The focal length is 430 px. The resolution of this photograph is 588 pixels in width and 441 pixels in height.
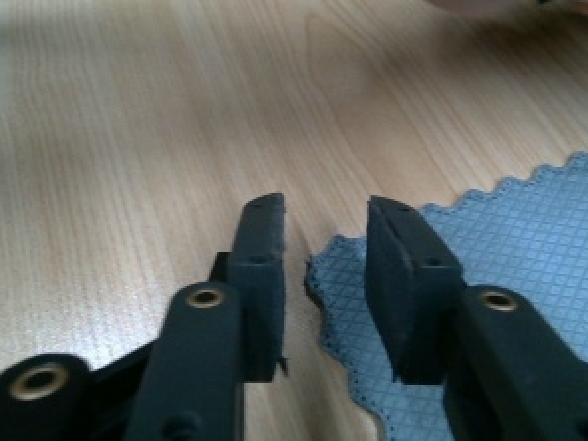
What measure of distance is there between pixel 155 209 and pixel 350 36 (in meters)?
0.094

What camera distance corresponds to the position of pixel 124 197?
12.0 centimetres

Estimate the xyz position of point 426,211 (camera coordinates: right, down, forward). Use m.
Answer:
(0.038, -0.003, 0.123)

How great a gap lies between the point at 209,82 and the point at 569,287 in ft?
0.401

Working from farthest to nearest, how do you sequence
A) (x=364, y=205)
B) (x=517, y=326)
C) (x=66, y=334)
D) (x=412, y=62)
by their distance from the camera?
(x=412, y=62), (x=364, y=205), (x=66, y=334), (x=517, y=326)

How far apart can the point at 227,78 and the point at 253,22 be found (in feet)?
0.095

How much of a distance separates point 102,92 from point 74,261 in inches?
2.30

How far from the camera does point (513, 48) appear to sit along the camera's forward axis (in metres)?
0.157

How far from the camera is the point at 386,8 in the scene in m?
0.164

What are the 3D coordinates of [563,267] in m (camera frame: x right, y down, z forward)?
(0.073, 0.013, 0.117)

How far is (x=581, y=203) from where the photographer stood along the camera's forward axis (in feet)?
0.415

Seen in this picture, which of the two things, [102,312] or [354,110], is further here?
[354,110]

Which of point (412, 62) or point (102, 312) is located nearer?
point (102, 312)

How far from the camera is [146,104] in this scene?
13.6cm

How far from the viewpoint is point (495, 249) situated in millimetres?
118

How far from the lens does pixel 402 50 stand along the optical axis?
15.4 cm

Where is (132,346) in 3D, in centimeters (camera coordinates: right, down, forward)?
(-3.9, 3.0, 10.2)

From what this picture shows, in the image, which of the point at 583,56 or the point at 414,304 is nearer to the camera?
the point at 414,304

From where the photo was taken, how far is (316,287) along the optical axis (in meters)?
0.111

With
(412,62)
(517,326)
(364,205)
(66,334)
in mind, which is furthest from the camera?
(412,62)

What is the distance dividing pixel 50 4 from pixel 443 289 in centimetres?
16.8

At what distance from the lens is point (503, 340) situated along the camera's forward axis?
0.200 feet

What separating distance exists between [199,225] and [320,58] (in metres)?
0.075
